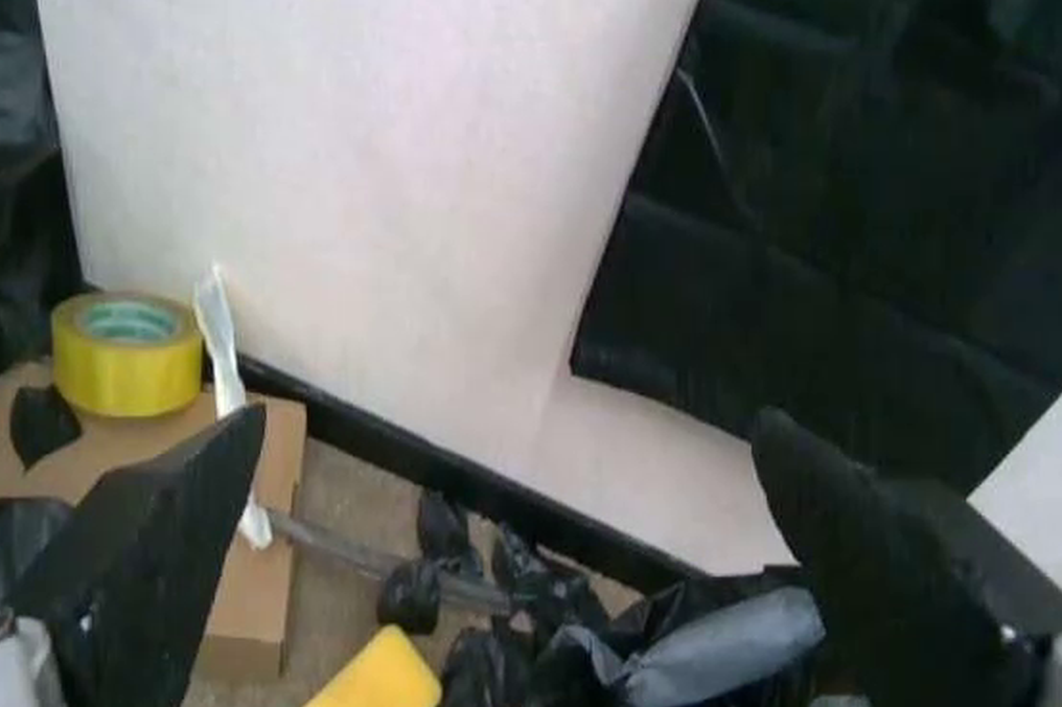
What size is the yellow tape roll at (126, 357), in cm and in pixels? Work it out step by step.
Physical size ≈ 11.1 cm
Edge pixels: (126, 294), (126, 416)
Apparent size = 416 - 294 = 122 px
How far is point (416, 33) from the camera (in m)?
0.426
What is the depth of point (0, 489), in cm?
48.3
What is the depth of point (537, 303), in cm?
51.9
